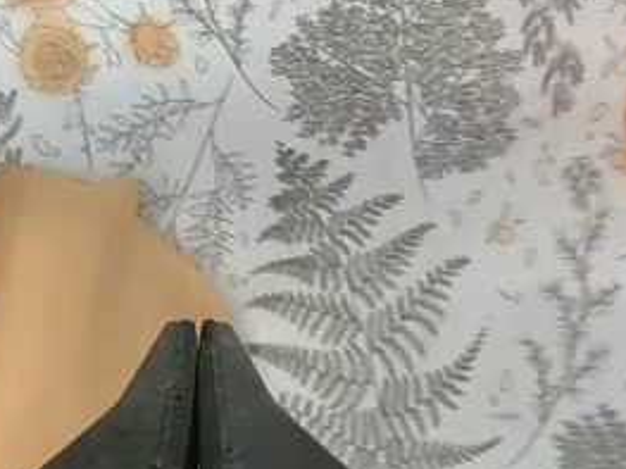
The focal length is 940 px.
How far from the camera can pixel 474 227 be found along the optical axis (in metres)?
0.389

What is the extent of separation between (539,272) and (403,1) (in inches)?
4.93

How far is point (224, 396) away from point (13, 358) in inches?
9.72

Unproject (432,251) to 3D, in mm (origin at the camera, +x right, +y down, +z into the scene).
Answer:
(47, 7, 383)

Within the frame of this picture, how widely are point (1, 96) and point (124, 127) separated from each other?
4.9cm

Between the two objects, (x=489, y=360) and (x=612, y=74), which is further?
(x=612, y=74)

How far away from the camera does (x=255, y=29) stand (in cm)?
37.6

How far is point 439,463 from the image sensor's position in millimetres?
372

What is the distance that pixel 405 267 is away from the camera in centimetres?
37.9

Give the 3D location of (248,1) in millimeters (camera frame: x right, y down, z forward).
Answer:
(-26, -94, 377)

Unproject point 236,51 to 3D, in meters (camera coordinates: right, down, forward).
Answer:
(-0.031, -0.073, 0.373)

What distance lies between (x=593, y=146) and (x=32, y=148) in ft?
0.763

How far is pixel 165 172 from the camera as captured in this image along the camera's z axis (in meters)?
0.358

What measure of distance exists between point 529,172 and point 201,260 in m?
0.143

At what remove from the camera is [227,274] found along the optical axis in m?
0.360

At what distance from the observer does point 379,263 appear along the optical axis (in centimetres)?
37.6

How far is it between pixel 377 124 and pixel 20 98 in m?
0.142

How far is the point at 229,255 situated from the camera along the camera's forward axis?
36.1 centimetres

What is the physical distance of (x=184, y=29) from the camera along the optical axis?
36.8cm
